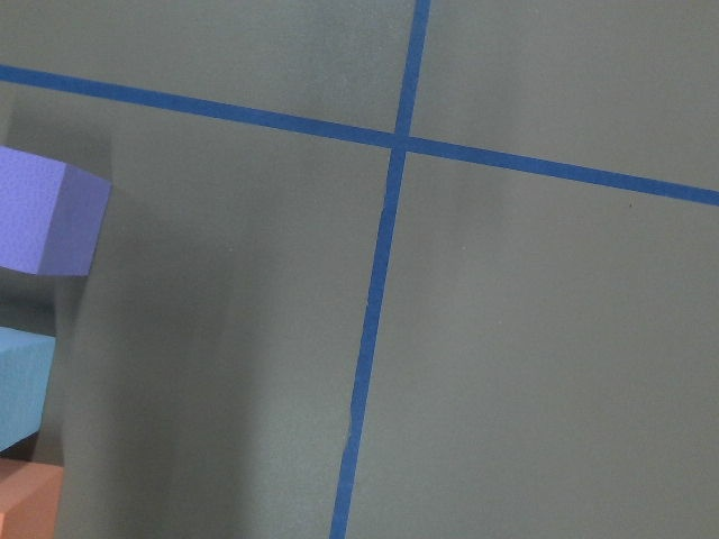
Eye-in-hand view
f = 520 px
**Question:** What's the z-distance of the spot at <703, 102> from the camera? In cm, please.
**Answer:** 36.1 cm

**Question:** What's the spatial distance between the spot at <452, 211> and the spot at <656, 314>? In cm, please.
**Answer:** 16.0 cm

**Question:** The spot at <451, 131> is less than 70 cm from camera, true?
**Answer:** yes

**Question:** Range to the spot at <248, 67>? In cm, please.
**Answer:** 33.7 cm

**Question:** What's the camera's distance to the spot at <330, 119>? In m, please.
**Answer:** 0.341 m

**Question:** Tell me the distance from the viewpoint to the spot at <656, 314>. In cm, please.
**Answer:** 35.7 cm

